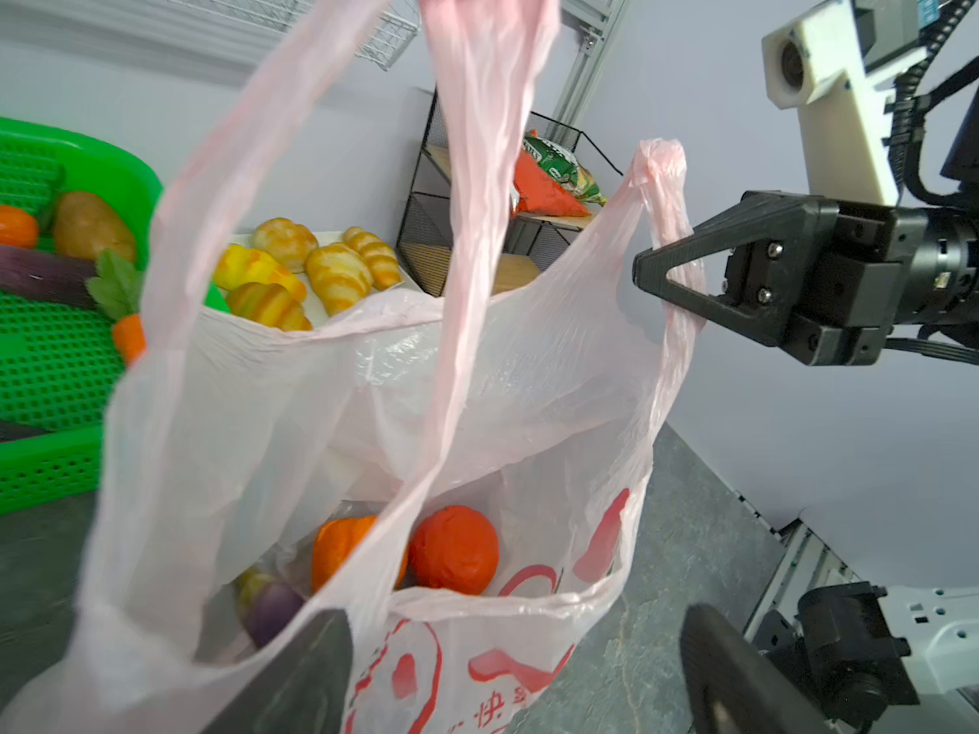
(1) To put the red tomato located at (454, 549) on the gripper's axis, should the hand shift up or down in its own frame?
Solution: Down
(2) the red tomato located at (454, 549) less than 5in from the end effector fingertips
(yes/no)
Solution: No
